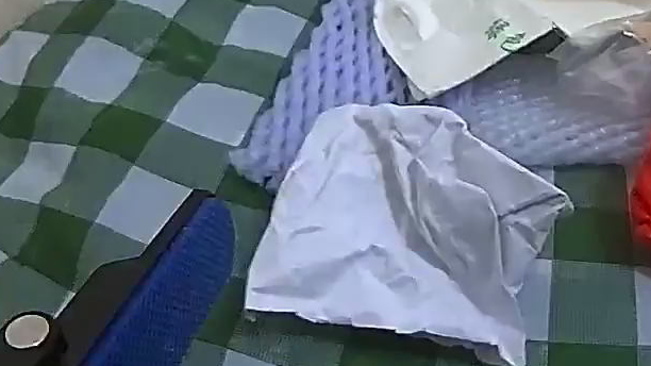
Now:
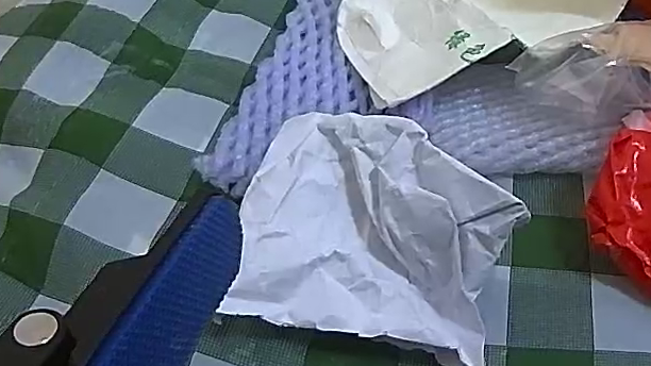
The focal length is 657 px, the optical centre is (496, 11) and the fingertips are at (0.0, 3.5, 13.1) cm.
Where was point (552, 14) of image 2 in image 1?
[592, 2]
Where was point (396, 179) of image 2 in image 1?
[434, 171]
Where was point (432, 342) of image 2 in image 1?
[471, 338]
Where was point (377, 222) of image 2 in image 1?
[415, 216]
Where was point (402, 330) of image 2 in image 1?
[441, 326]
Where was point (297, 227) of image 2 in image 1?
[332, 222]
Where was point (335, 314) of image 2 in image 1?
[371, 310]
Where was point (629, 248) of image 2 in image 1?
out of view
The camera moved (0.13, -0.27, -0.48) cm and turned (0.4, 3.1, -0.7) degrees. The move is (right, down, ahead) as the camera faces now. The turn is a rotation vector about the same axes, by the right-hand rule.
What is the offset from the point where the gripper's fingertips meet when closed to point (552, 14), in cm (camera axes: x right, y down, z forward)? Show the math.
Same point in image 1: (592, 2)
Lens distortion: small
Without the rotation = (592, 2) rotated by (-0.4, -3.1, 0.7) degrees = (556, 8)
Disparity in y = 8 - 14 = -6 px, too small to triangulate
Estimated depth: about 29.9 cm
Right of the camera = (x - centre x) * depth / focal length = (552 - 496) * 29.9 / 657 = 2.5 cm
Down from the camera = (y - centre y) * depth / focal length = (14 - 11) * 29.9 / 657 = 0.1 cm
From the fingertips = (right, down, depth) - fingertips = (2.5, 0.1, 29.9) - (0.0, 3.5, 13.1) = (2.5, -3.4, 16.8) cm
Between the fingers? no
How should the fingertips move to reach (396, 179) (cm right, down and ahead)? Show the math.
Same point in image 1: (434, 171)
Lens distortion: small
Without the rotation = (434, 171) rotated by (-0.4, -3.1, 0.7) degrees = (396, 176)
Disparity in y = 176 - 179 = -3 px, too small to triangulate
Estimated depth: about 19.8 cm
Right of the camera: about -3.1 cm
Down from the camera: about 5.2 cm
From the fingertips = (right, down, depth) - fingertips = (-3.1, 5.2, 19.8) - (0.0, 3.5, 13.1) = (-3.1, 1.7, 6.7) cm
Between the fingers? no
